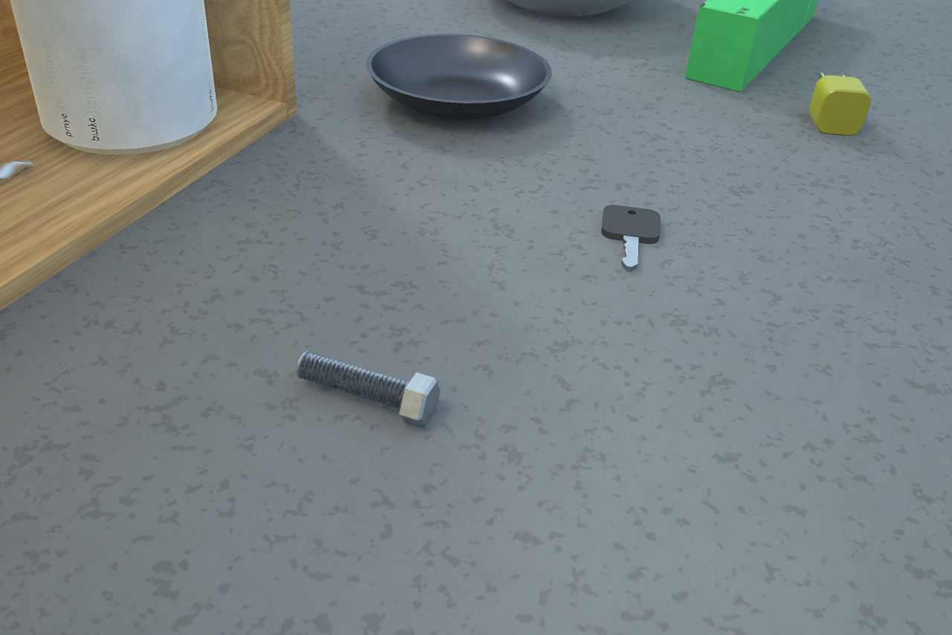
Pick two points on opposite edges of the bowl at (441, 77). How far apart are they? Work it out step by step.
Real span ≈ 10.1 cm
Endpoints: (372, 77), (550, 77)
Span in pixels = 550 - 372 = 178 px
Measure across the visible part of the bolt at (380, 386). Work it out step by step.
Real span ≈ 5.1 cm
Endpoints: (299, 360), (436, 405)
Span in pixels = √((436 - 299)² + (405 - 360)²) = 144 px
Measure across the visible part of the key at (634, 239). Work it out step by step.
Real span ≈ 2.4 cm
Endpoints: (602, 235), (656, 242)
Span in pixels = √((656 - 602)² + (242 - 235)²) = 54 px
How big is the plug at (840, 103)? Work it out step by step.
Real span ≈ 3.3 cm
Endpoints: (831, 134), (848, 77)
Span in pixels = √((848 - 831)² + (134 - 77)²) = 59 px
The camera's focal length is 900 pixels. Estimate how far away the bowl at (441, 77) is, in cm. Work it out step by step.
Depth = focal length × real span / span in pixels = 900 × 10.1 / 178 = 51.1 cm
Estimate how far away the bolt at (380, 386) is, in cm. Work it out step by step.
Depth = focal length × real span / span in pixels = 900 × 5.1 / 144 = 31.9 cm
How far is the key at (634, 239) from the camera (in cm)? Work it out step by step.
Depth = focal length × real span / span in pixels = 900 × 2.4 / 54 = 40.0 cm
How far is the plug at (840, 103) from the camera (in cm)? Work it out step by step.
Depth = focal length × real span / span in pixels = 900 × 3.3 / 59 = 50.3 cm
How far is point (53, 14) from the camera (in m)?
0.384
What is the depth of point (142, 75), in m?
0.405
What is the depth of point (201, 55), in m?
0.429
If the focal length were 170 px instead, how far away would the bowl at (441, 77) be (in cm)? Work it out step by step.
Depth = focal length × real span / span in pixels = 170 × 10.1 / 178 = 9.6 cm
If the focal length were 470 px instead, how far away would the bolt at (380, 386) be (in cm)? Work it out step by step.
Depth = focal length × real span / span in pixels = 470 × 5.1 / 144 = 16.6 cm
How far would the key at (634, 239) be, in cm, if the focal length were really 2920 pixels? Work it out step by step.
Depth = focal length × real span / span in pixels = 2920 × 2.4 / 54 = 129.8 cm
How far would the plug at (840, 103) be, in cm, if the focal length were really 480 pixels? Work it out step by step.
Depth = focal length × real span / span in pixels = 480 × 3.3 / 59 = 26.8 cm
